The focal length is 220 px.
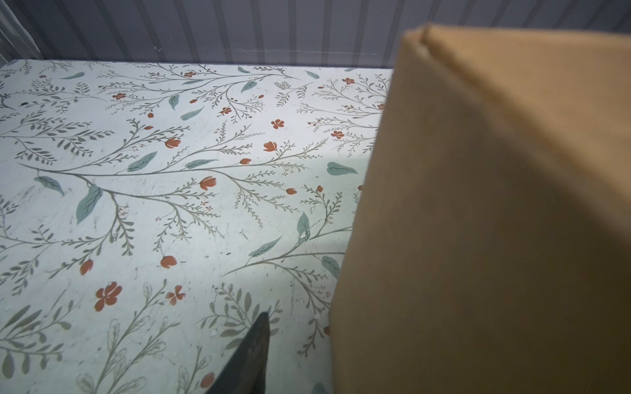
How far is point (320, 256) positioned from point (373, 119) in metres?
0.191

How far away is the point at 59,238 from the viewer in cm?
17.3

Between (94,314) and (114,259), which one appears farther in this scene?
(114,259)

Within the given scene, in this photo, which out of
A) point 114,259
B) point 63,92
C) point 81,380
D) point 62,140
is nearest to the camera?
point 81,380

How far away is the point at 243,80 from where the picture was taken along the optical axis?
327 mm

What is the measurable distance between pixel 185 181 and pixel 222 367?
0.500 ft

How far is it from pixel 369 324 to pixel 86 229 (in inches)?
9.01

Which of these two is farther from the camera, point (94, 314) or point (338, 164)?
point (338, 164)

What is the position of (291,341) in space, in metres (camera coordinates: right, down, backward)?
(-0.016, 0.087, -0.142)

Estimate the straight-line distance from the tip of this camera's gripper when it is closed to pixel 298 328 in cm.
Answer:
6.1

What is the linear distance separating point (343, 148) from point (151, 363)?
0.228 metres

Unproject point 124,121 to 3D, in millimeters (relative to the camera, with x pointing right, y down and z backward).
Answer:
(-224, -83, -259)

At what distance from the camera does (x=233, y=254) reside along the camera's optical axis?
173 mm

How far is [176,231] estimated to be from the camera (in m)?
0.182

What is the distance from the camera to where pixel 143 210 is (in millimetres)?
192

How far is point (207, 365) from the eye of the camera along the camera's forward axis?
0.435 feet

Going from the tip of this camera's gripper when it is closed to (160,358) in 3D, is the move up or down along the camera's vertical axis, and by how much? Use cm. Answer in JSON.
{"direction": "down", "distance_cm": 4.0}

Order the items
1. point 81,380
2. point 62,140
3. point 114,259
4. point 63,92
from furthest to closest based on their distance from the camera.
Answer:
point 63,92 > point 62,140 > point 114,259 > point 81,380

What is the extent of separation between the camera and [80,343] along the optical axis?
0.135 meters

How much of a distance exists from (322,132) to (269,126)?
0.212 ft

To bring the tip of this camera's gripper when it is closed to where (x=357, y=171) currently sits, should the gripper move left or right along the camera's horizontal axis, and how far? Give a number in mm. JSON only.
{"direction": "right", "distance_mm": 44}

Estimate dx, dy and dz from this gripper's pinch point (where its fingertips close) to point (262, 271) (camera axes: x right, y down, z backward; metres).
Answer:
(-0.039, 0.002, -0.073)

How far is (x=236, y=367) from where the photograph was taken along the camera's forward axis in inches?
2.57

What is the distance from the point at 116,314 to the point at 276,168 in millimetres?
158

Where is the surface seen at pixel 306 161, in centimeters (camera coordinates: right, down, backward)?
(-1.0, -3.5, -23.6)

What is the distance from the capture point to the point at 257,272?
0.546 feet
